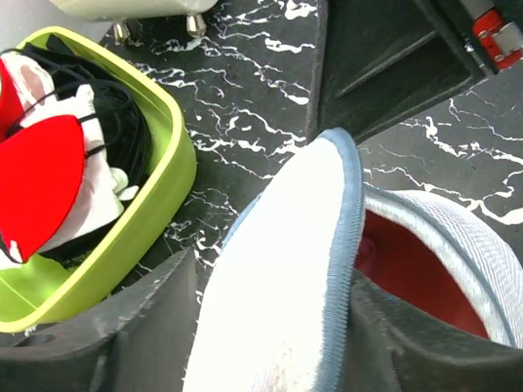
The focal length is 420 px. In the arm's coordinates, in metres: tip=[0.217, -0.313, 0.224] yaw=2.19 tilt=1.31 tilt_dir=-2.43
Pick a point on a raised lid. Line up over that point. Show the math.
Raised lid: at (288, 226)
Spot straight below the gripper: (259, 263)
Offset right in the image ≈ 0.012 m
Offset up in the image ≈ 0.011 m
Image right, in the arm's axes = (cos(yaw), sin(yaw)) = (cos(2.19), sin(2.19)) = (-0.580, 0.814)
Image up, in the arm's axes = (-sin(yaw), cos(yaw)) = (-0.814, -0.580)
Move = offset right * image right + offset up * image up = 0.012 * (-0.580, 0.814) + 0.011 * (-0.814, -0.580) = (-0.016, 0.003) m
Target = tip + move = (0.217, -0.313) + (-0.016, 0.003) = (0.201, -0.310) m
Distance to move = sqrt((-0.016)^2 + 0.003^2) = 0.016 m
Lined up already (within 0.02 m)? 0.016 < 0.02, so yes
